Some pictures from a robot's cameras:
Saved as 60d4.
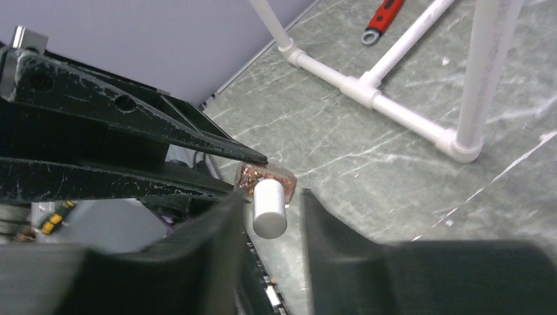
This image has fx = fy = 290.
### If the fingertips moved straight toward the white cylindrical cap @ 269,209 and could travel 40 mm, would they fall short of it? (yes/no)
No

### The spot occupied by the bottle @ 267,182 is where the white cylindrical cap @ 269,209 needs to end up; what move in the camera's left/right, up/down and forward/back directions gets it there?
2 mm to the left, 11 mm up, 18 mm forward

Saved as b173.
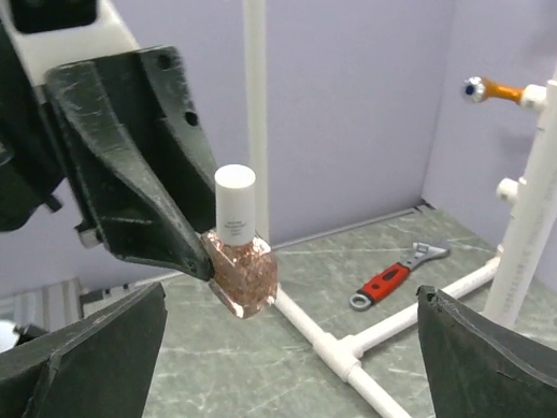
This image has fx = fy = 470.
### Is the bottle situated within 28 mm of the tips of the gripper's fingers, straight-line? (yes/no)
No

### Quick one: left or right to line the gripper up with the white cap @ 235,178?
Left

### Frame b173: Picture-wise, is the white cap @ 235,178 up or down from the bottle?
Up

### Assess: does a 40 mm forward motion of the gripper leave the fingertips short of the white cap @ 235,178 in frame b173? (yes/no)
Yes

